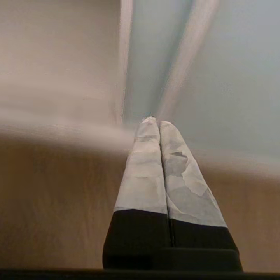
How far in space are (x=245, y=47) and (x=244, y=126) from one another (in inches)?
9.61

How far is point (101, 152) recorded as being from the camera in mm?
718

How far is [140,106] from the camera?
61.8 centimetres

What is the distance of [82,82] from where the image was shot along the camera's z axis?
29.37 inches

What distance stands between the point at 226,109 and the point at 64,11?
2.099 ft

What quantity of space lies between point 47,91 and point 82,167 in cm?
24.4

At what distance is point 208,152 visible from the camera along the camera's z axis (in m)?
0.733

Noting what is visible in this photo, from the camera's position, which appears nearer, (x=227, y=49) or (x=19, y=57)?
(x=227, y=49)

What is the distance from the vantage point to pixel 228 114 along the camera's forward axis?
53.9cm

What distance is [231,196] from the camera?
74.9 centimetres

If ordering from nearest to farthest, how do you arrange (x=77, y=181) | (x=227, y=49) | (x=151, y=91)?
(x=227, y=49) < (x=151, y=91) < (x=77, y=181)

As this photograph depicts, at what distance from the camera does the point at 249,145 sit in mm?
661

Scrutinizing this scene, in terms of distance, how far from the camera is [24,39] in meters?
0.774

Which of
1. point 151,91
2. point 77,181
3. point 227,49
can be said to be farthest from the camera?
point 77,181

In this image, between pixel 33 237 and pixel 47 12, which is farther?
pixel 47 12

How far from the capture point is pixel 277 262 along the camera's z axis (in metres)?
0.672

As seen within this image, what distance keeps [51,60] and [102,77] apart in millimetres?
168

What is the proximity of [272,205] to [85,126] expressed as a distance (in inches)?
23.45

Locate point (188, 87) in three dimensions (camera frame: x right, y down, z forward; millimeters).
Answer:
(90, -96, 469)

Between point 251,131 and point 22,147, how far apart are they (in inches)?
23.90

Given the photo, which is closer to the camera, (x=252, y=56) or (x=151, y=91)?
(x=252, y=56)

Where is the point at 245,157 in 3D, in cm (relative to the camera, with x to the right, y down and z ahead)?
(30.6, 5.3, 73.4)

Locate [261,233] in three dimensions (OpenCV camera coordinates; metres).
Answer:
(0.341, 0.262, 0.706)
